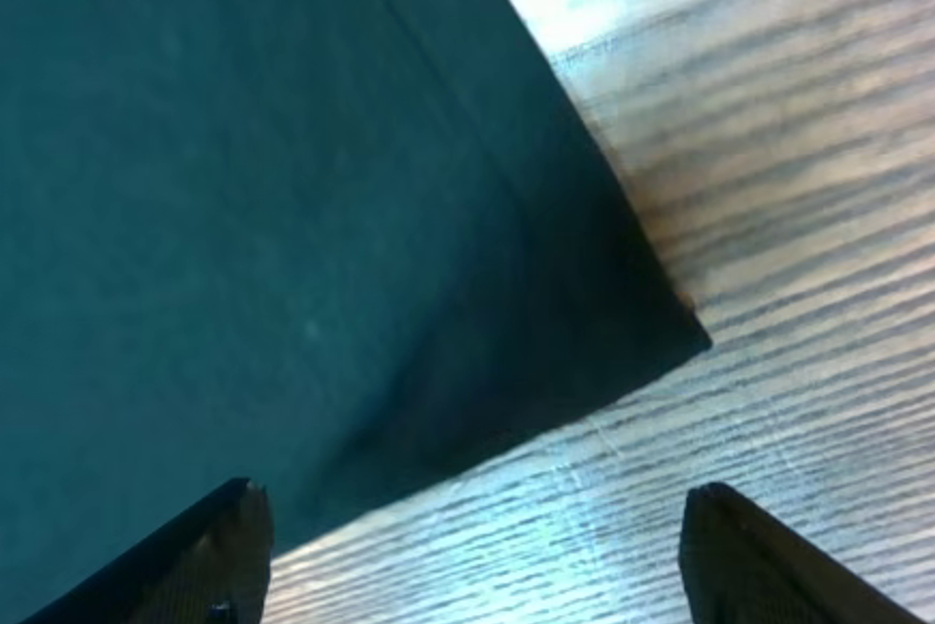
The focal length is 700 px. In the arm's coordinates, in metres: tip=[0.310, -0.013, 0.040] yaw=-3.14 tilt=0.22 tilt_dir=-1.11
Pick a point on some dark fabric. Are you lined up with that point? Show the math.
Dark fabric: at (219, 236)
Going straight down, the gripper lands at: (499, 377)
Error right in the image ≈ -0.059 m
Error up in the image ≈ 0.028 m
Image right, in the arm's axes = (cos(yaw), sin(yaw)) = (cos(-3.14), sin(-3.14)) = (-1.000, -0.002)
Image up, in the arm's axes = (-sin(yaw), cos(yaw)) = (0.002, -1.000)
Move = error right · image right + error up · image up = -0.059 · (-1.000, -0.002) + 0.028 · (0.002, -1.000) = (0.059, -0.028) m
Target = tip + move = (0.310, -0.013) + (0.059, -0.028) = (0.369, -0.041) m
Length of the move = √(0.059² + (-0.028)²) = 0.065 m
Lined up (within 0.02 m)? 0.065 ≥ 0.02, so no
